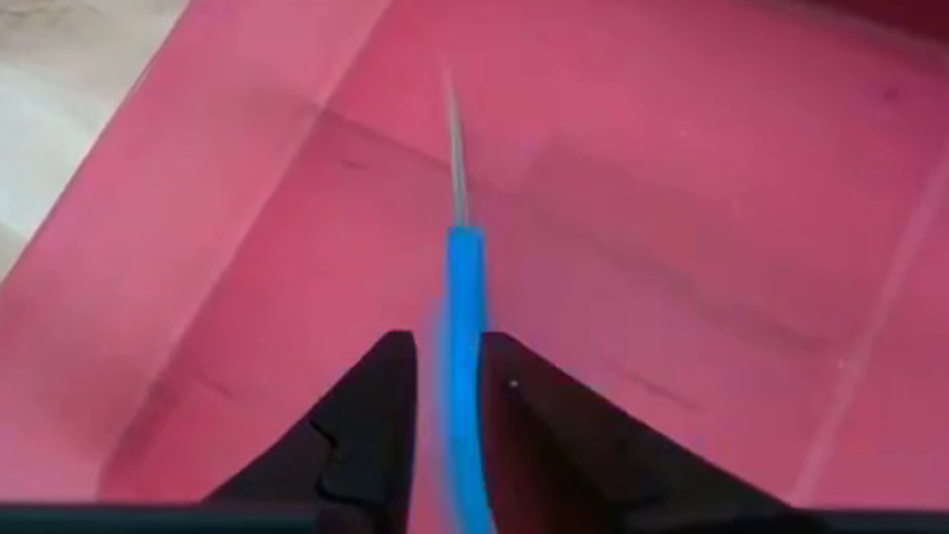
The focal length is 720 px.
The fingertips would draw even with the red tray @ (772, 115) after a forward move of 107 mm.
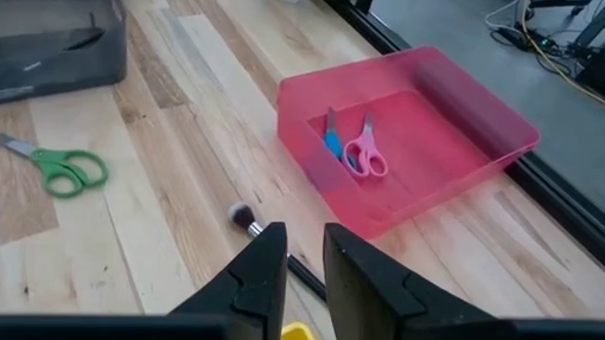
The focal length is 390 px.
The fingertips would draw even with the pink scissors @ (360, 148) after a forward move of 342 mm.
